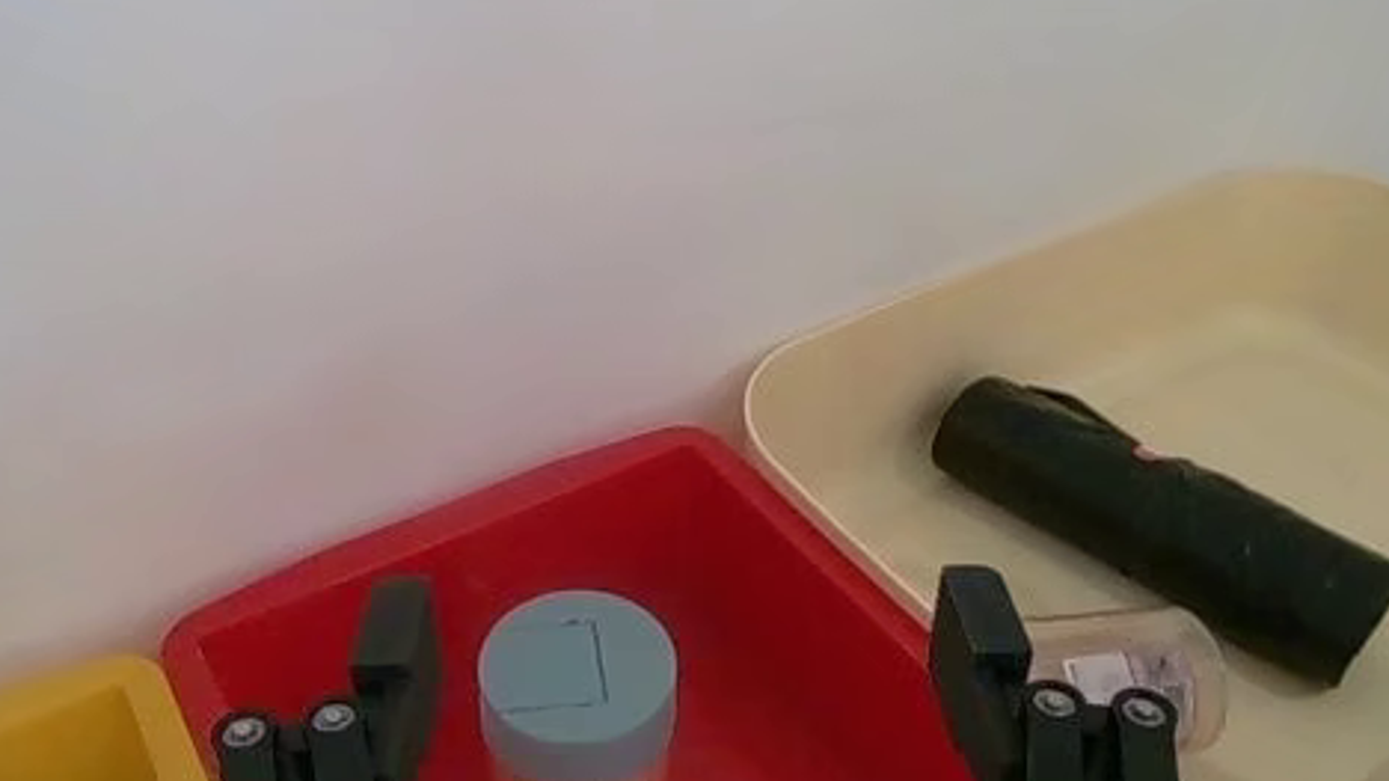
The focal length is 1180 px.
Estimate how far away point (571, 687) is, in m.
0.291
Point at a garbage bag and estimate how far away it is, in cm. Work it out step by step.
Pixel: (1167, 527)
Endpoints: (941, 414), (1373, 634)
Apparent size = sqrt((1373 - 941)^2 + (634 - 414)^2) = 485 px
Real size: about 17.0 cm
Depth = focal length * real size / apparent size = 1180 * 17.0 / 485 = 41.4 cm
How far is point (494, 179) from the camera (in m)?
0.316
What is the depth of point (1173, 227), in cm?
51.0
